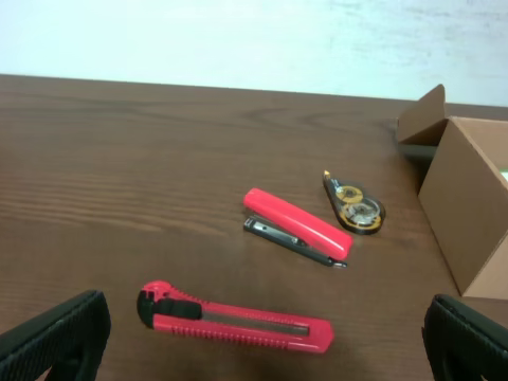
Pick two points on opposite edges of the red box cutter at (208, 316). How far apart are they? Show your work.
Real span ≈ 14.1 cm
Edges: (137, 300), (327, 345)
Span in the image = √((327 − 137)² + (345 − 300)²) = 195 px
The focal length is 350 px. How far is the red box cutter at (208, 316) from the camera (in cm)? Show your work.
Distance from the camera = focal length × real span / span in the image = 350 × 14.1 / 195 = 25.3 cm
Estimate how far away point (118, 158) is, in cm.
41.6
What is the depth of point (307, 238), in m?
0.29
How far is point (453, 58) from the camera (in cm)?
55.1
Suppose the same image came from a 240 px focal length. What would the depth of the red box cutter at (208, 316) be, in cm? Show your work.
Distance from the camera = focal length × real span / span in the image = 240 × 14.1 / 195 = 17.4 cm
